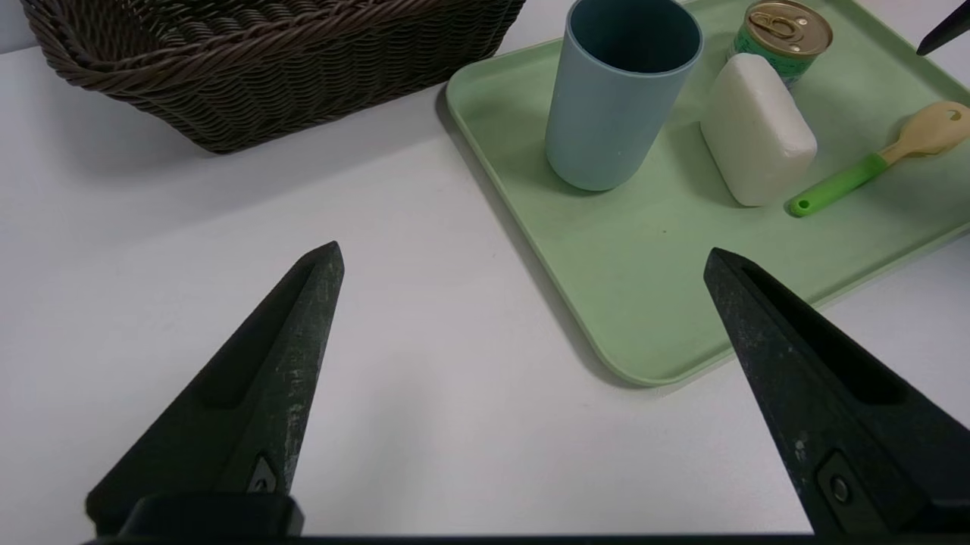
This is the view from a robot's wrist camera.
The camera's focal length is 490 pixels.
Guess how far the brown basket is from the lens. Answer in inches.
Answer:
Approx. 10.2 inches.
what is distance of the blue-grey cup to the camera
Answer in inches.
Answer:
Approx. 11.2 inches.
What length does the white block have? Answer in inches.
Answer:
Approx. 3.4 inches.
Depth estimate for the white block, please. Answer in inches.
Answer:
Approx. 11.4 inches.
